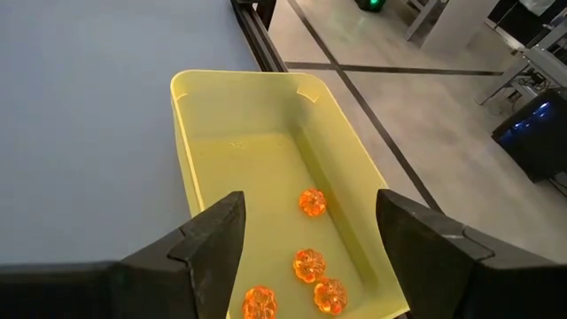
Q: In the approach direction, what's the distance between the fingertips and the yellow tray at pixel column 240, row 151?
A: 152 mm
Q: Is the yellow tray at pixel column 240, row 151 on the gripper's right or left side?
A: left
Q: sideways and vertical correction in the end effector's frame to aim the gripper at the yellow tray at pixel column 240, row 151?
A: 49 mm to the left, 30 mm down
